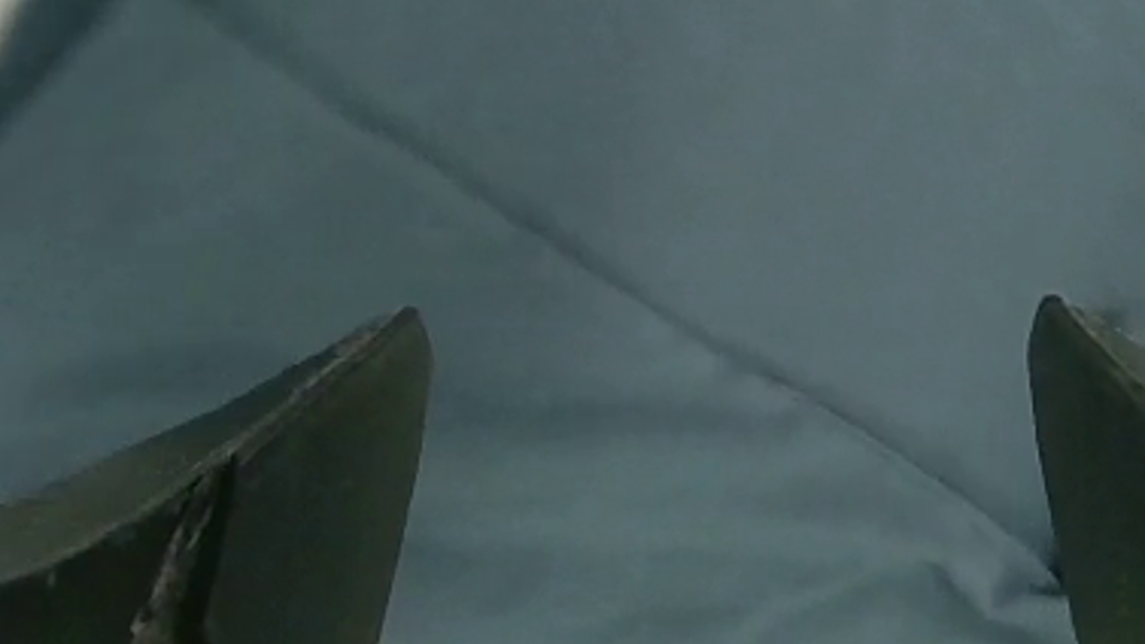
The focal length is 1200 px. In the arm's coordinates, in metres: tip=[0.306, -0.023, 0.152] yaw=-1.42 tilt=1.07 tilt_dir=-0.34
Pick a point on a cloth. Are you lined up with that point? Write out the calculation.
Cloth: pixel (660, 1)
Spot straight below the gripper: (302, 275)
Offset right in the image ~ 0.095 m
Offset up in the image ~ 0.068 m
Image right, in the arm's axes = (cos(yaw), sin(yaw)) = (cos(-1.42), sin(-1.42)) = (0.150, -0.989)
Image up, in the arm's axes = (-sin(yaw), cos(yaw)) = (0.989, 0.150)
Move = offset right * image right + offset up * image up = 0.095 * (0.150, -0.989) + 0.068 * (0.989, 0.150) = (0.082, -0.084) m
New position = tip + move = (0.306, -0.023) + (0.082, -0.084) = (0.388, -0.107) m
Length of the move = sqrt(0.082**2 + (-0.084)**2) = 0.117 m
Lined up (within 0.02 m)? 0.117 >= 0.02, so no
